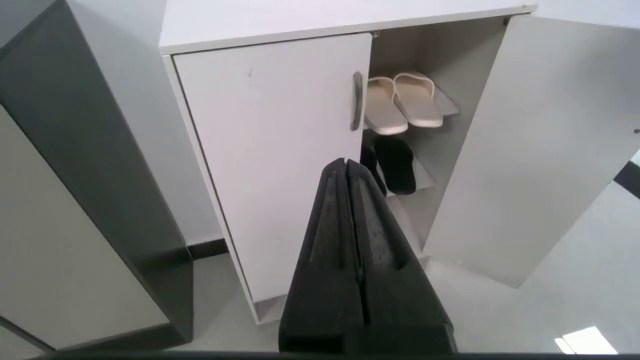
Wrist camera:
Operator: If I'm looking through this camera, how far away is the spot at 245,340, in mm?
Robot: 952
Operator: Say which is more distant from the camera: the spot at 358,25 or the spot at 544,331.
Robot: spot at 544,331
Operator: Distance of the spot at 245,340 relative to the spot at 47,63, in mm?
Robot: 810
